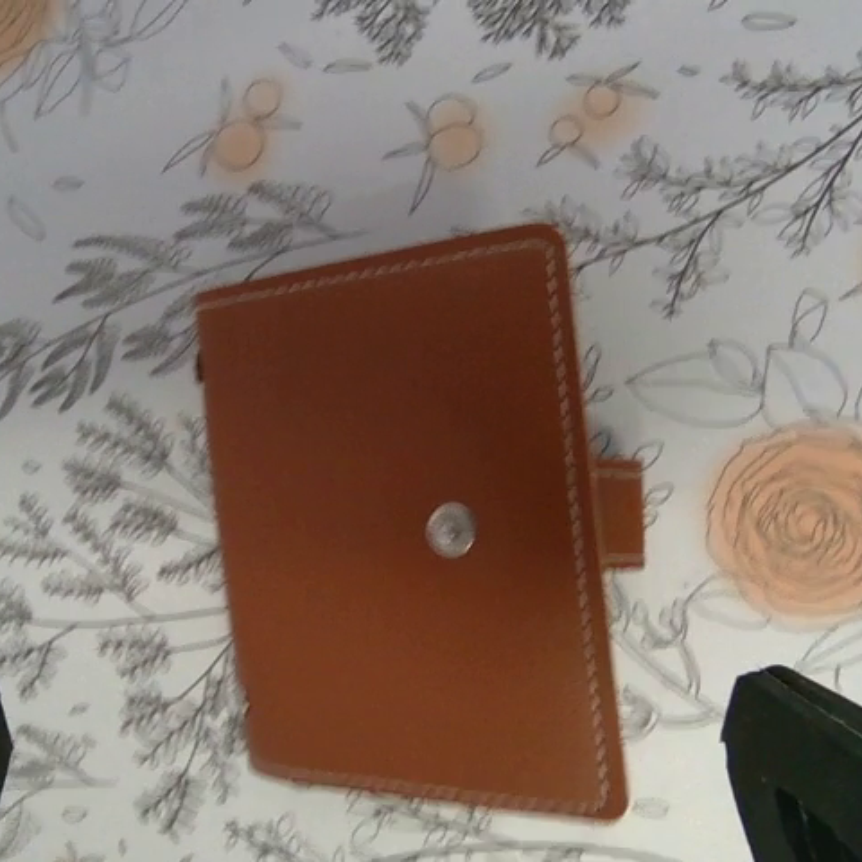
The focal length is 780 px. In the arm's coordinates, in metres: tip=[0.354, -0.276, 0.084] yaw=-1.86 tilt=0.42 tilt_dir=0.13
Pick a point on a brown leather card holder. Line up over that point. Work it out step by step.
Brown leather card holder: pixel (426, 516)
Spot straight below the gripper: (418, 596)
Offset right in the image ~ 0.002 m
Offset up in the image ~ 0.015 m
Image right, in the arm's axes = (cos(yaw), sin(yaw)) = (cos(-1.86), sin(-1.86)) = (-0.285, -0.958)
Image up, in the arm's axes = (-sin(yaw), cos(yaw)) = (0.958, -0.285)
Move = offset right * image right + offset up * image up = 0.002 * (-0.285, -0.958) + 0.015 * (0.958, -0.285) = (0.014, -0.006) m
New position = tip + move = (0.354, -0.276) + (0.014, -0.006) = (0.368, -0.282) m
Length of the move = sqrt(0.014**2 + (-0.006)**2) = 0.015 m
Lined up before moving (within 0.02 m)? 0.015 < 0.02, so yes
